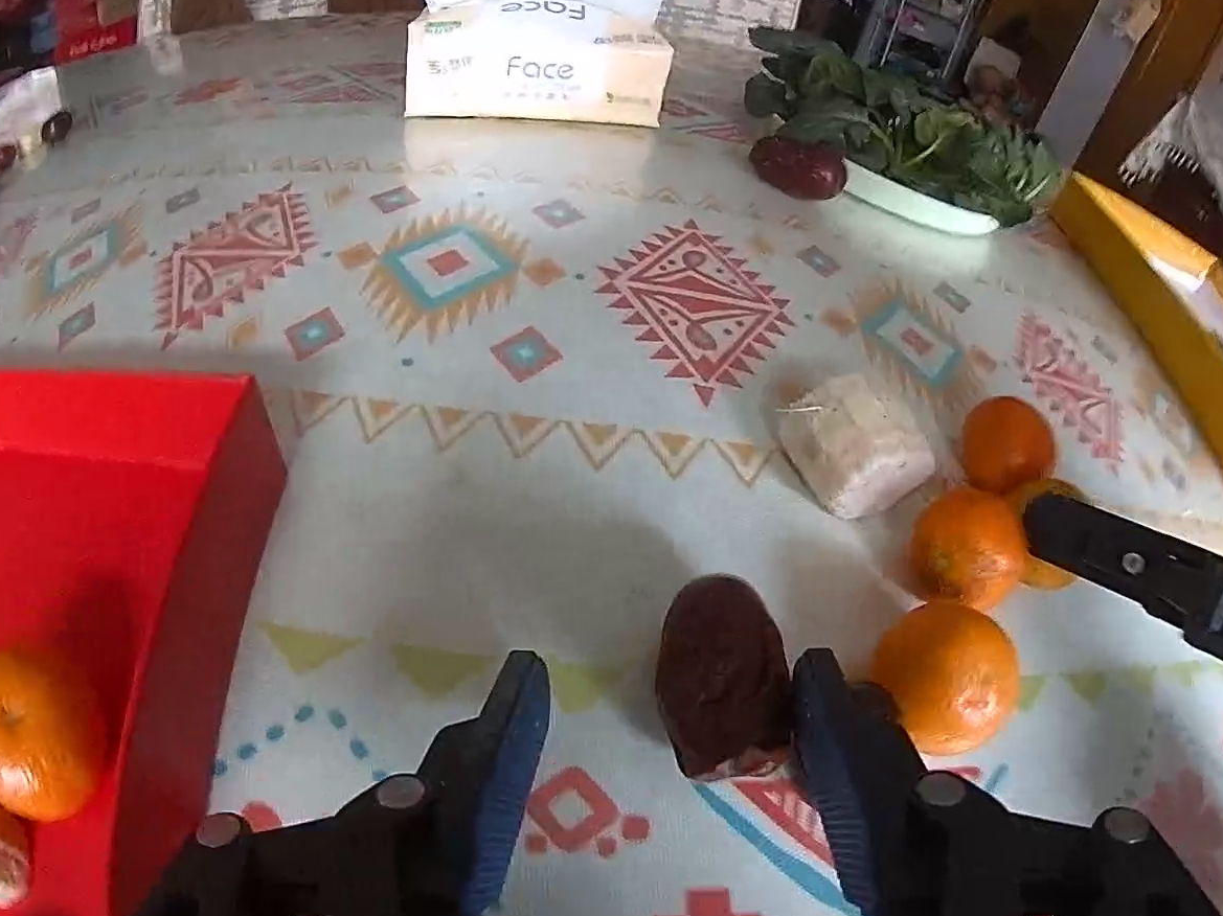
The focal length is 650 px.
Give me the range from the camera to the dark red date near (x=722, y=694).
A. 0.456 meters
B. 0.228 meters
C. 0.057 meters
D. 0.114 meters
D

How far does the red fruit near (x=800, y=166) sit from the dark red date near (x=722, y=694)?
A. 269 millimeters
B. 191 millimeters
A

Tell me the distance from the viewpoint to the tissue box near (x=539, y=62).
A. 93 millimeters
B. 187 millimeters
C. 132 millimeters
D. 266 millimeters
D

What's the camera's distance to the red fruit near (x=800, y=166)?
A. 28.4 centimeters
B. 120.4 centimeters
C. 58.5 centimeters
A

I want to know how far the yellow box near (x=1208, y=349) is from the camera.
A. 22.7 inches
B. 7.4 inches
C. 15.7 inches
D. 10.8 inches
D

